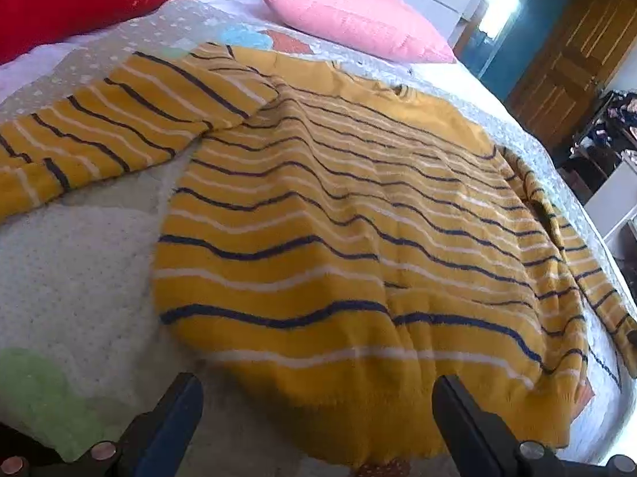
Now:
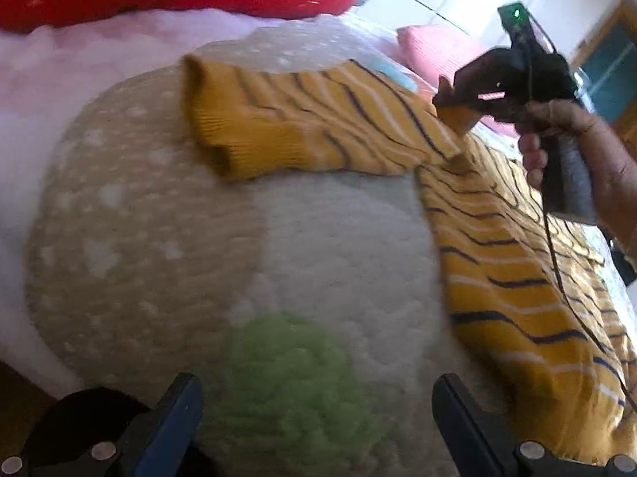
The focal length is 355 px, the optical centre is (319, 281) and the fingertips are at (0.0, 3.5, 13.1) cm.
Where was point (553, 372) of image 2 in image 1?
[293, 368]
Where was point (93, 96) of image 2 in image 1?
out of view
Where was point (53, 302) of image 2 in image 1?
out of view
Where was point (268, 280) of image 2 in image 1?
out of view
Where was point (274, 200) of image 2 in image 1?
out of view
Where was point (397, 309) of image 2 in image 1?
[101, 322]
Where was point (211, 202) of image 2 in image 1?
out of view
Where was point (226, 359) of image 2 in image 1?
out of view
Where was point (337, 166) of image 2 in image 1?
[55, 193]
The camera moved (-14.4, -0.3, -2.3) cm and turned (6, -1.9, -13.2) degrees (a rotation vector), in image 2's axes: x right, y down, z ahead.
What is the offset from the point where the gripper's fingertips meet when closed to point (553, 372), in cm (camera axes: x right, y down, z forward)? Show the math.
Same point in image 1: (293, 368)
Lens distortion: too large to triangulate
Depth ≈ 15.9 cm
Right of the camera ≈ 12.8 cm
Down from the camera ≈ 5.0 cm
From the fingertips = (right, down, depth) − fingertips = (12.8, 5.0, 15.9) − (0.0, 3.5, 13.1) = (12.8, 1.5, 2.8) cm
Between the fingers? no
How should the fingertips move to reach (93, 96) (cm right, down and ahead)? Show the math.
Same point in image 1: out of view, so can't triangulate
Depth ≈ 15.3 cm
Right of the camera ≈ -13.0 cm
Down from the camera ≈ -10.7 cm
From the fingertips = (right, down, depth) − fingertips = (-13.0, -10.7, 15.3) − (0.0, 3.5, 13.1) = (-13.0, -14.2, 2.2) cm
Between the fingers? no
